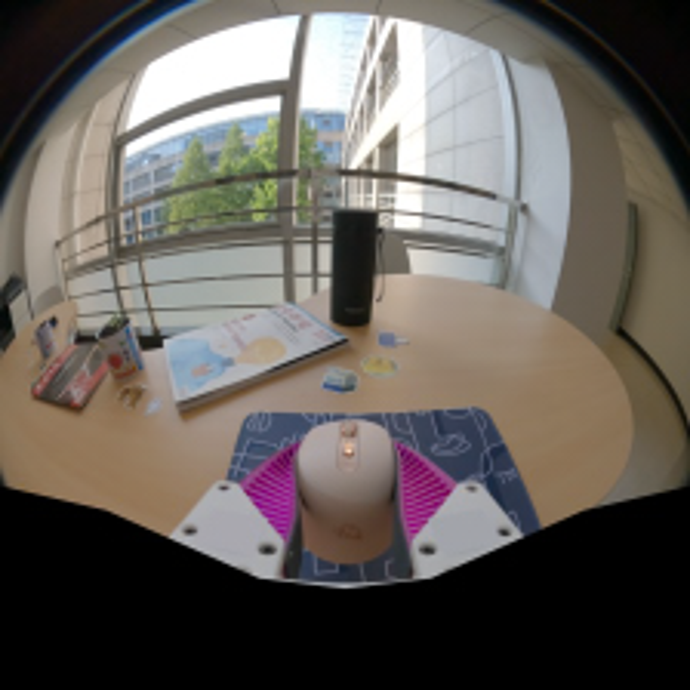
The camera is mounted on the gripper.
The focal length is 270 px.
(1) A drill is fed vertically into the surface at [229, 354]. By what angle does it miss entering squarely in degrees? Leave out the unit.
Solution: 0
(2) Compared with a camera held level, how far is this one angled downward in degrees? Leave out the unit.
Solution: 32
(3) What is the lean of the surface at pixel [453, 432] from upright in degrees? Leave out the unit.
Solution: 90
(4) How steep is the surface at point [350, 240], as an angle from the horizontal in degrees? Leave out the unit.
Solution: 90
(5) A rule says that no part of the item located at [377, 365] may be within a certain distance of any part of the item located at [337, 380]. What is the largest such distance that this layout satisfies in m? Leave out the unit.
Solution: 0.020
